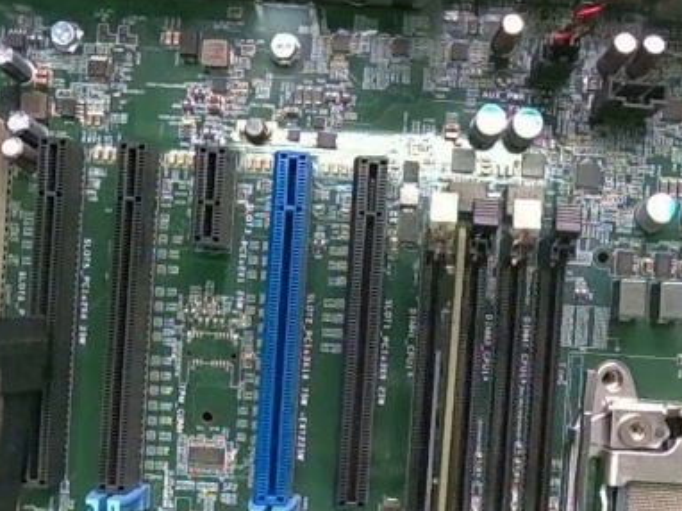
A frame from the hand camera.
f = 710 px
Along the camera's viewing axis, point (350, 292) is 18.5 cm out.
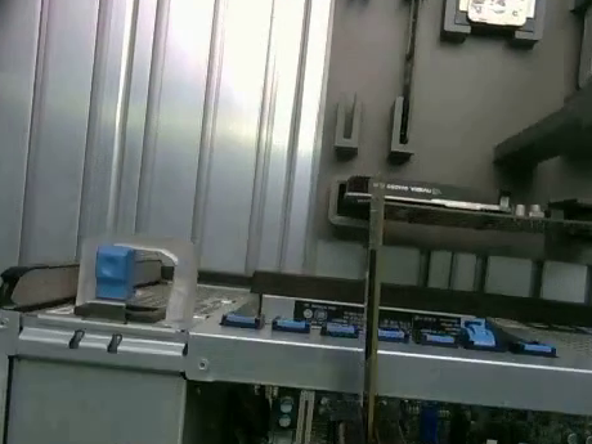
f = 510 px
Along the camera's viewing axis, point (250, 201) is 35.5 cm out.
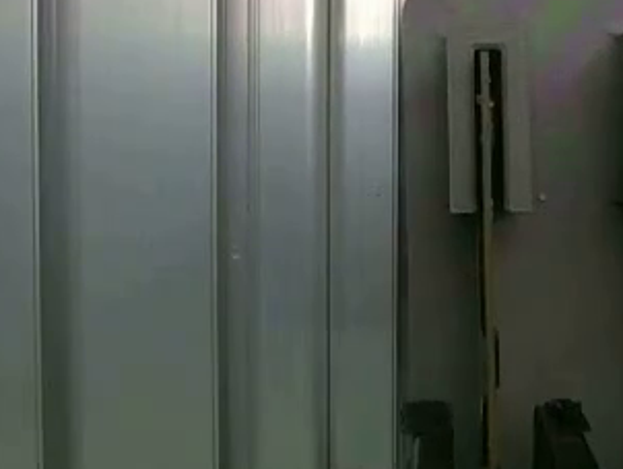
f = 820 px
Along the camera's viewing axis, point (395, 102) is 17.7 cm out.
